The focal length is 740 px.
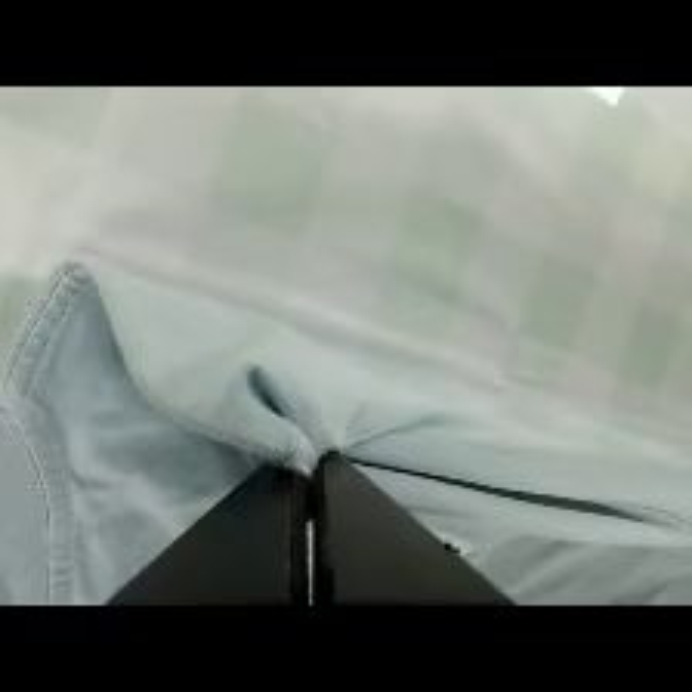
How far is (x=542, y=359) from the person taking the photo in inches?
13.48

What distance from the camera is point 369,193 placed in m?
0.28

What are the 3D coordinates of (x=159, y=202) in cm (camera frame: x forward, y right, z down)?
(23.9, -5.3, -5.0)

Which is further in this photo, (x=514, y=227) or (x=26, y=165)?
(x=514, y=227)

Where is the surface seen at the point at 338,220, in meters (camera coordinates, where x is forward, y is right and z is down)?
(0.276, 0.006, -0.051)

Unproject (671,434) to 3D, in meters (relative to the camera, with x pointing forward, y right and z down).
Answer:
(0.402, 0.189, 0.041)

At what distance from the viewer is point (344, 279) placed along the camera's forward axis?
0.28 metres

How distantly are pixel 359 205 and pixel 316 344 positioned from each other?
2.17 inches

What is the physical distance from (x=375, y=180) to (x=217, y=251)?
70 mm

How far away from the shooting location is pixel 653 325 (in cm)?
38.0

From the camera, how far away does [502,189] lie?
1.033ft

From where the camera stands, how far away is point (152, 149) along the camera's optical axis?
9.25 inches

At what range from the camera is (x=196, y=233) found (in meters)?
0.25

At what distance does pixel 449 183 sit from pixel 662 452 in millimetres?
205

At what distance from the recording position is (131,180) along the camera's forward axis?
233mm

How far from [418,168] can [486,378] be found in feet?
0.32

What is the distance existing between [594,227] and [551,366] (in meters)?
0.07

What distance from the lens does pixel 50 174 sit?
22.1 centimetres

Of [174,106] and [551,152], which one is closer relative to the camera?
[174,106]
